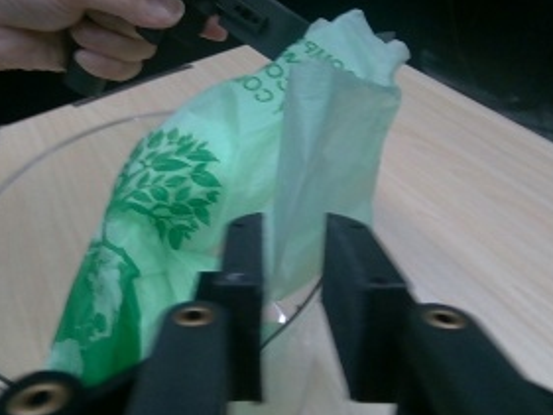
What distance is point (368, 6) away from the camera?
161.7cm

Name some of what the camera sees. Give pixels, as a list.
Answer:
- bag [307,158]

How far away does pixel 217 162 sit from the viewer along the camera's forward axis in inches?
6.57

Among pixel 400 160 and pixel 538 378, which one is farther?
pixel 400 160

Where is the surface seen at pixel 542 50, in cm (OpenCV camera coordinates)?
(87.5, -52.0, 146.8)

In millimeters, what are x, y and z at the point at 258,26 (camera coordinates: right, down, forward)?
(-9, -90, 213)

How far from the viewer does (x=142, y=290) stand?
15.5 centimetres

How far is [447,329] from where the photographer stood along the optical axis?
0.067 meters

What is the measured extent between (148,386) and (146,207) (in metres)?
0.119

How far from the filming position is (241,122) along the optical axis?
0.562 ft

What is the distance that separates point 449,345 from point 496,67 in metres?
1.766

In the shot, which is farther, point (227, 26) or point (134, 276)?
point (227, 26)

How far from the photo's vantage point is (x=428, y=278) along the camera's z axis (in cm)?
34.5

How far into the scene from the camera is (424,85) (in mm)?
545

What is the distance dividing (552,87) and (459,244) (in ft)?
5.045

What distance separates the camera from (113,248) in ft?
0.523

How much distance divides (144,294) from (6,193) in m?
0.371

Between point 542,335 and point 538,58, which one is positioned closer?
point 542,335
